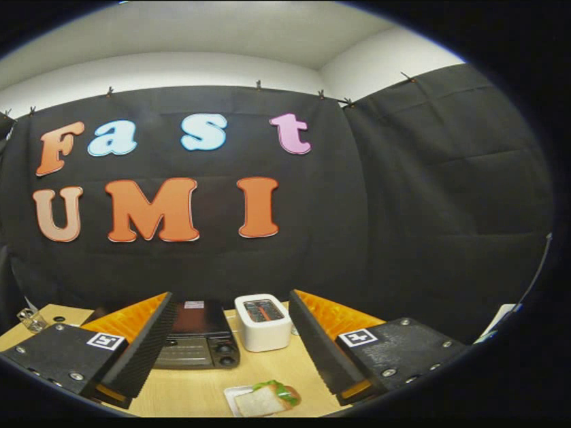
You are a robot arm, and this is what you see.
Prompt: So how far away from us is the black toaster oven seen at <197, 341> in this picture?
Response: About 0.357m.

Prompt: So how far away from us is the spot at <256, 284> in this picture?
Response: About 0.887m.

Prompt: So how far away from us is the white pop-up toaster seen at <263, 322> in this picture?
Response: About 0.505m.

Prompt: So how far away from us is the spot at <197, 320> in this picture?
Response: About 0.436m.

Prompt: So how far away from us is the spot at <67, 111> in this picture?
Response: About 0.559m.

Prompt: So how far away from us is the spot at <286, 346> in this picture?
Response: About 0.567m.

